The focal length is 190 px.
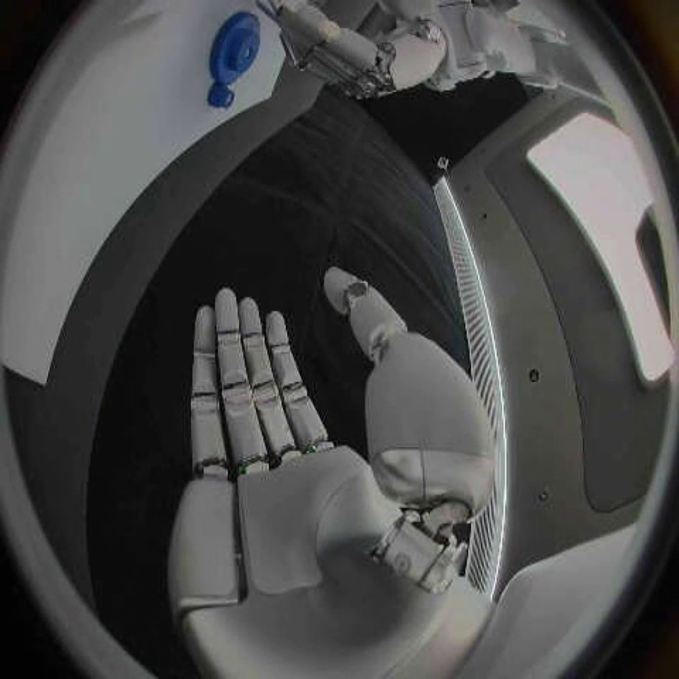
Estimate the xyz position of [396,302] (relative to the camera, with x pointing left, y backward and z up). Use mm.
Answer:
(-307, -943, 144)

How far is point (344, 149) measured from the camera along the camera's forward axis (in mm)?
1134

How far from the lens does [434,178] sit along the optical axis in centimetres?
224.4

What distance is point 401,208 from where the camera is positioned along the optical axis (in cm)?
133.1

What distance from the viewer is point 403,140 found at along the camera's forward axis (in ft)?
6.377

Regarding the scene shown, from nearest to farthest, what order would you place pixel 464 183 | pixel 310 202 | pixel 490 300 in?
pixel 310 202 → pixel 490 300 → pixel 464 183

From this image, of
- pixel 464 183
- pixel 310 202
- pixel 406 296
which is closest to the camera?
pixel 310 202

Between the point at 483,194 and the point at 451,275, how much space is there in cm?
91.3

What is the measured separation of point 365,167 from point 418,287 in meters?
0.832

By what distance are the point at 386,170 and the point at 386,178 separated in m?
0.147

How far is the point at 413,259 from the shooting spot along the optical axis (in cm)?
119.7

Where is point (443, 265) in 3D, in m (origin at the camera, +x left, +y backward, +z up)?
(-0.979, -1.545, 0.529)

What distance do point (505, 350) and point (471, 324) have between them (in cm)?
39.2

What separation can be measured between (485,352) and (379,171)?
1.459 metres

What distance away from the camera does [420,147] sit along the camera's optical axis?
1.959 metres

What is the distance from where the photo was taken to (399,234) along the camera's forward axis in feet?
3.879

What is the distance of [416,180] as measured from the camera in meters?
1.895

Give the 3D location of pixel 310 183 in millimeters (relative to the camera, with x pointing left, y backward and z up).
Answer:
(131, -835, 619)

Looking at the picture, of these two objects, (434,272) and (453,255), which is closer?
(434,272)

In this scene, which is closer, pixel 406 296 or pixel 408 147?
pixel 406 296

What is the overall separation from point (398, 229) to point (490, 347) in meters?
1.027

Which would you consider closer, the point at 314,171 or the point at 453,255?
the point at 314,171

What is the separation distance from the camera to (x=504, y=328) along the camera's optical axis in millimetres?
1134
